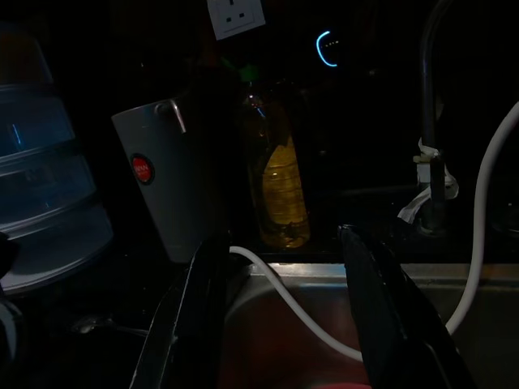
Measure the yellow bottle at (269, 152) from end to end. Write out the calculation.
Real size ≈ 25.4 cm
Endpoints: (254, 68), (287, 247)
Size in the image = √((287 - 254)² + (247 - 68)²) = 182 px
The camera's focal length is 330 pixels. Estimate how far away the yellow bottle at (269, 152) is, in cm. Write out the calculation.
Distance = focal length × real size / size in the image = 330 × 25.4 / 182 = 46.1 cm
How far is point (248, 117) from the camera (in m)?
0.437
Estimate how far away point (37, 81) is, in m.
0.532
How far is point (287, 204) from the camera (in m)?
0.469
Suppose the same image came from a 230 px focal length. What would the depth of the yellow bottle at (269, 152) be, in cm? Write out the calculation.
Distance = focal length × real size / size in the image = 230 × 25.4 / 182 = 32.1 cm
